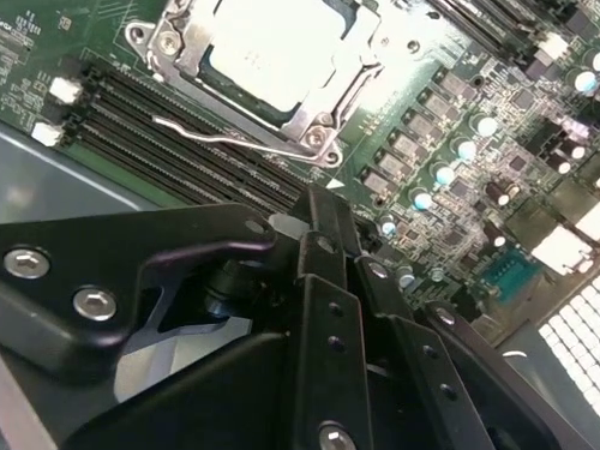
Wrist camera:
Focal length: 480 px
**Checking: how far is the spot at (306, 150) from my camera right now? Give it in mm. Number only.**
213

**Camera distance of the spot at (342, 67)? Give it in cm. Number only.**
19.3

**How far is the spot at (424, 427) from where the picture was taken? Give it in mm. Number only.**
76

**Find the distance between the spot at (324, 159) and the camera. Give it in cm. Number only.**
21.6

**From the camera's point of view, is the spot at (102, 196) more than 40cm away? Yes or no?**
no

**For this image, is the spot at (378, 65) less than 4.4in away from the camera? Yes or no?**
no

